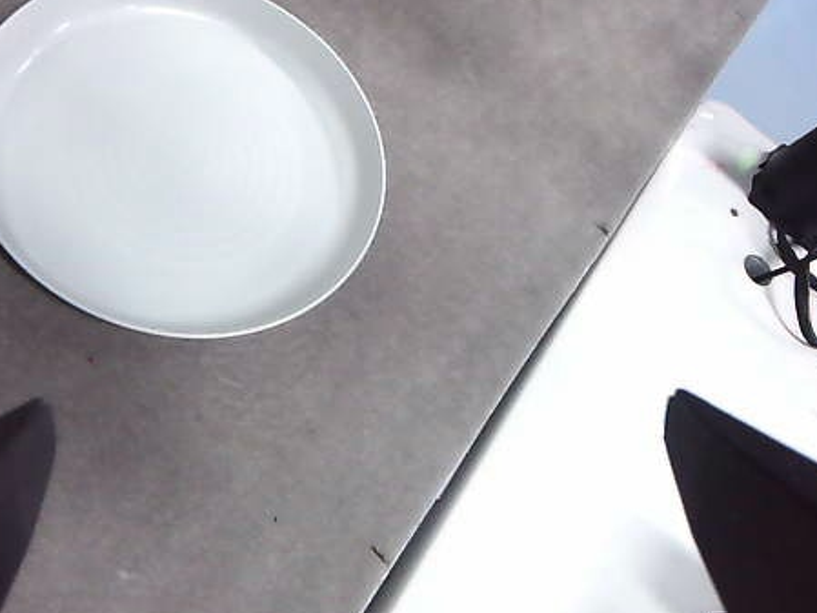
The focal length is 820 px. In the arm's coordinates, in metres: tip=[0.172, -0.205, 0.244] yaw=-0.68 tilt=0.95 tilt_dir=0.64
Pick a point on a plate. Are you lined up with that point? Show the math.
Plate: at (173, 159)
Where the gripper would land if lowered vertically: (175, 603)
Error right in the picture: about -0.024 m
Error up in the picture: about 0.182 m
Picture right, in the arm's axes = (cos(yaw), sin(yaw)) = (cos(-0.68), sin(-0.68)) = (0.778, -0.629)
Picture up, in the arm's axes = (-sin(yaw), cos(yaw)) = (0.629, 0.778)
Move = error right * picture right + error up * picture up = -0.024 * (0.778, -0.629) + 0.182 * (0.629, 0.778) = (0.096, 0.157) m
New position = tip + move = (0.172, -0.205) + (0.096, 0.157) = (0.268, -0.048) m
Length of the move = sqrt(0.096^2 + 0.157^2) = 0.184 m
Lined up (within 0.02 m)? 0.184 >= 0.02, so no
